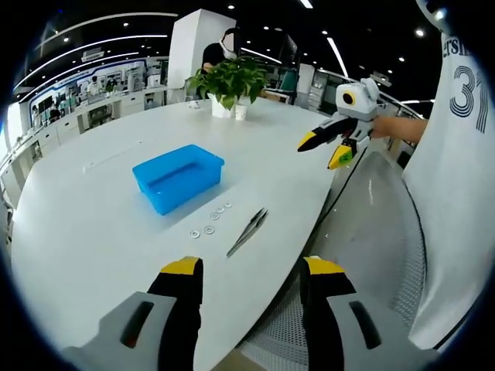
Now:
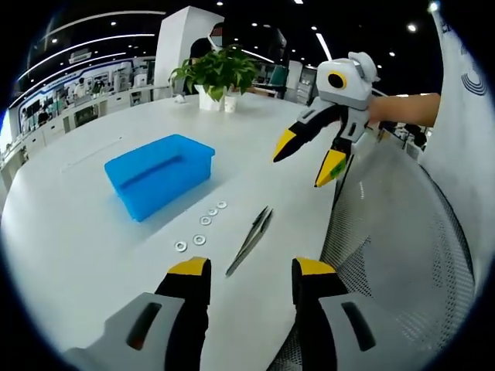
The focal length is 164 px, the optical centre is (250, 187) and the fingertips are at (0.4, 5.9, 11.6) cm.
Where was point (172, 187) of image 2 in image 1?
[190, 189]
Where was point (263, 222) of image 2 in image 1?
[258, 220]
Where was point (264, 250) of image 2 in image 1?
[258, 240]
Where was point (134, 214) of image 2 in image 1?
[159, 208]
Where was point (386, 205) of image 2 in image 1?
[367, 209]
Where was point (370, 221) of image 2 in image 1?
[352, 221]
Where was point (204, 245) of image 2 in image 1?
[212, 234]
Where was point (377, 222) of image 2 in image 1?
[357, 222]
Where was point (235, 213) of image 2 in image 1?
[237, 212]
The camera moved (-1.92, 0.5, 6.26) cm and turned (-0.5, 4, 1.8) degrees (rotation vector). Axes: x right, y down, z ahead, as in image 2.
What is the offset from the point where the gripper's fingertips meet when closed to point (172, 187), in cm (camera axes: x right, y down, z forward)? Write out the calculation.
In image 1: (190, 189)
Lens distortion: small
With the camera's turn undone = (190, 189) rotated by (0.5, -4, -1.8) degrees = (177, 190)
Parallax in x = 177 - 172 = 5 px, too small to triangulate
Depth by eye ≈ 21.7 cm
Right of the camera ≈ -11.2 cm
Down from the camera ≈ 0.0 cm
Offset = (right, down, depth) - fingertips = (-11.2, 0.0, 21.7) - (0.4, 5.9, 11.6) = (-11.6, -5.9, 10.1) cm
Between the fingers? no
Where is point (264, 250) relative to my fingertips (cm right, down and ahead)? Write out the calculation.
In image 1: (258, 240)
Lens distortion: small
With the camera's turn undone = (258, 240) rotated by (0.5, -4, -1.8) degrees = (248, 238)
Parallax in x = 248 - 264 = -16 px
Pixels from centre = 248 - 250 = -2 px
Depth = (focal length · move right - pixels from centre · move ahead) / parallax = (164 · (-1.92) - (-2) · 6.26) / (-16) = (-314.88 - (-12.52)) / (-16) = -302.36 / (-16) = 18.9 cm
Right of the camera ≈ 1.8 cm
Down from the camera ≈ 7.8 cm
Offset = (right, down, depth) - fingertips = (1.8, 7.8, 18.9) - (0.4, 5.9, 11.6) = (1.4, 1.9, 7.3) cm
Between the fingers? no
